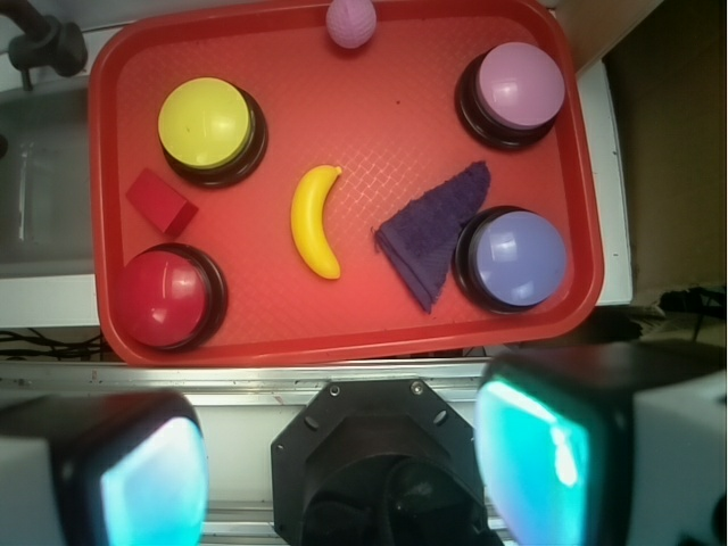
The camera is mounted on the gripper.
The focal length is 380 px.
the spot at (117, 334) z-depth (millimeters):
274
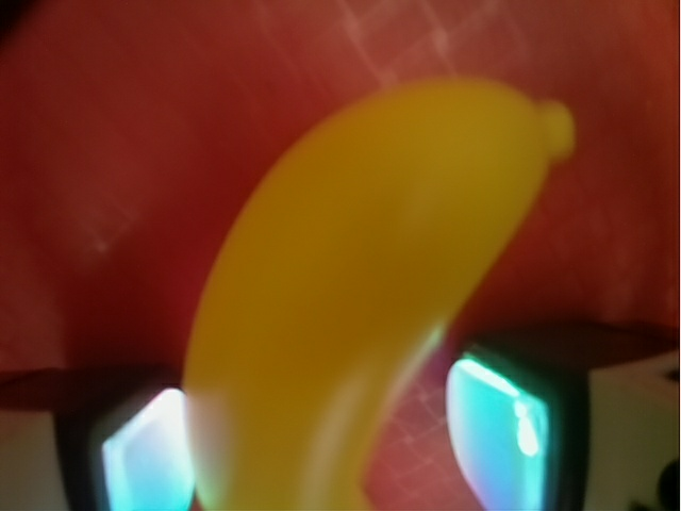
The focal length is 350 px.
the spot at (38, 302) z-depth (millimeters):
62
